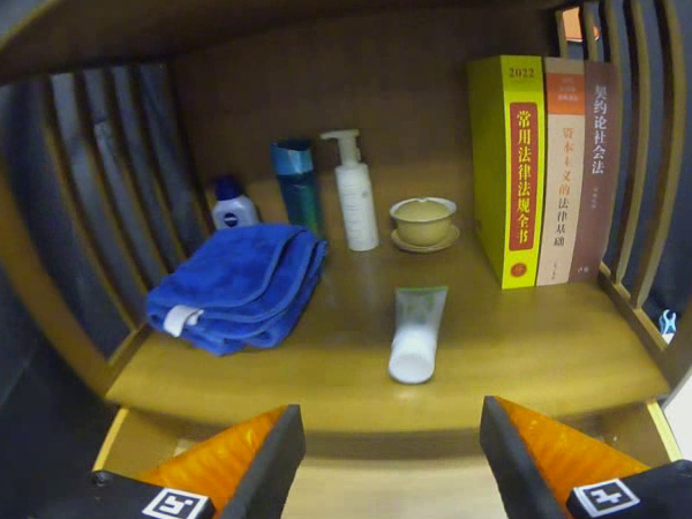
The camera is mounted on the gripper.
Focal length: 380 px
1. How much farther than the folded blue towel at <242, 286> is the small blue-capped bottle at <233, 205> from the camera?
15.0 cm
2. How far back from the lens is the white pump bottle at <354, 197>?
49.2 cm
3. For this image, determine the depth of the white tube at <414, 336>.
30.8 cm
